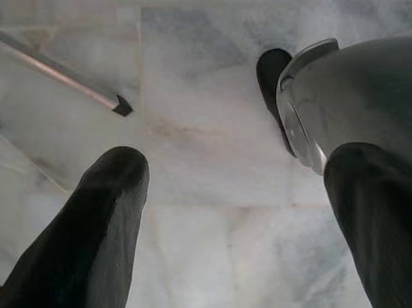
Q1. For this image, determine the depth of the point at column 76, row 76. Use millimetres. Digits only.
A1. 559

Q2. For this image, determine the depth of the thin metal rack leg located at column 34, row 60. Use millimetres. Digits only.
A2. 515

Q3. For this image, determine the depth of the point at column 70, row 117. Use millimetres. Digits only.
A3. 617

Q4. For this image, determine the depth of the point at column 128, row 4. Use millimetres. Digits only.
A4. 545

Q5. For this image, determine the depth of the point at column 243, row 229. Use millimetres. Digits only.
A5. 644

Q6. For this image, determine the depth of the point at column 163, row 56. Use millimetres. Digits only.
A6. 563

